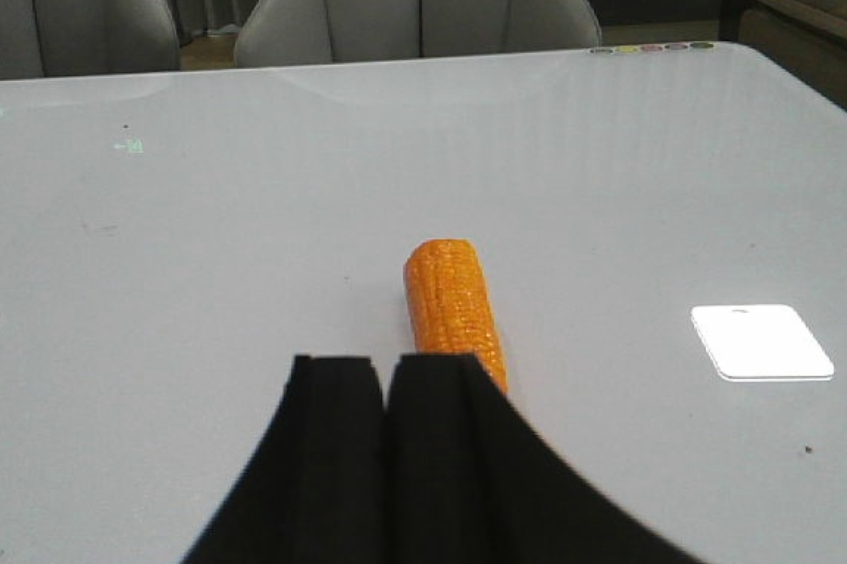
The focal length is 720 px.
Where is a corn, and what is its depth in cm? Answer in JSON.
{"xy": [446, 290], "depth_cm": 36.5}
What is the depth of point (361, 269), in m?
0.463
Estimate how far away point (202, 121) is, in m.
0.717
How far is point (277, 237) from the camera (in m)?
0.506
